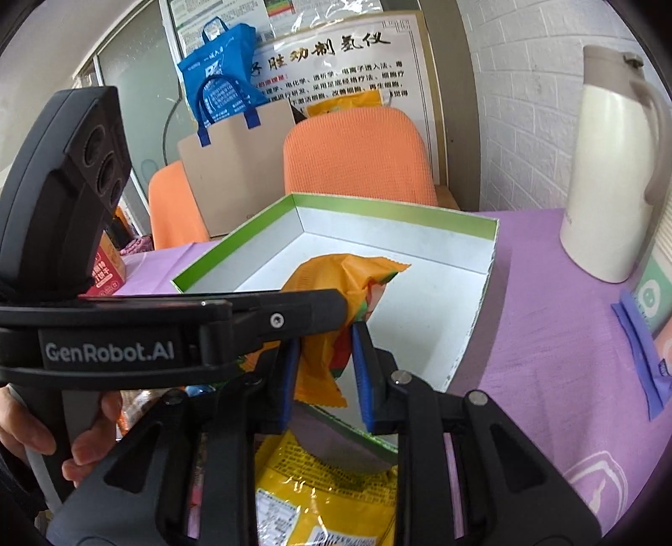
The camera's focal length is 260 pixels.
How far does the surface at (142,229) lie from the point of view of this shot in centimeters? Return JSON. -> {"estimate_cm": 145.1}
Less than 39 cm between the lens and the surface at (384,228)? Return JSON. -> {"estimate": true}
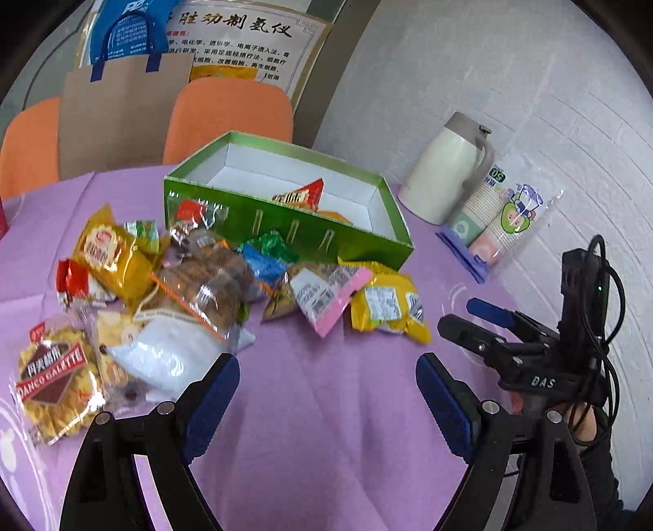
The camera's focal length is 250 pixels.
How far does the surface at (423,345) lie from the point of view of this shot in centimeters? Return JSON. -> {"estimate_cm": 26.8}
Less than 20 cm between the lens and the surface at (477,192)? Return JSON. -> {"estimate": false}
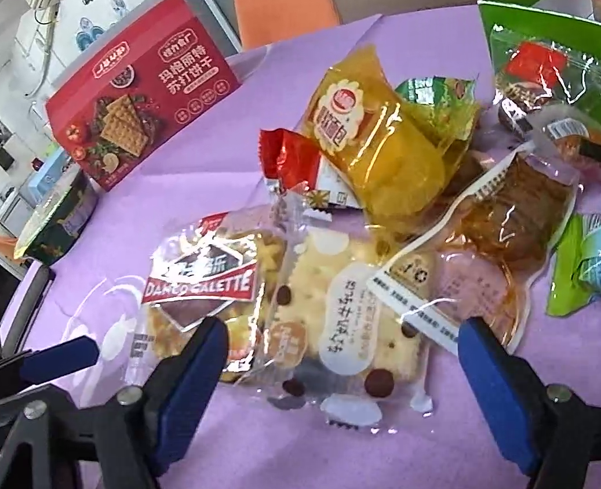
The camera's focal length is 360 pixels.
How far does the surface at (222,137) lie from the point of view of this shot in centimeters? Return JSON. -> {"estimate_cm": 33.5}
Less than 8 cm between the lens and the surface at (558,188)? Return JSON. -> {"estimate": false}
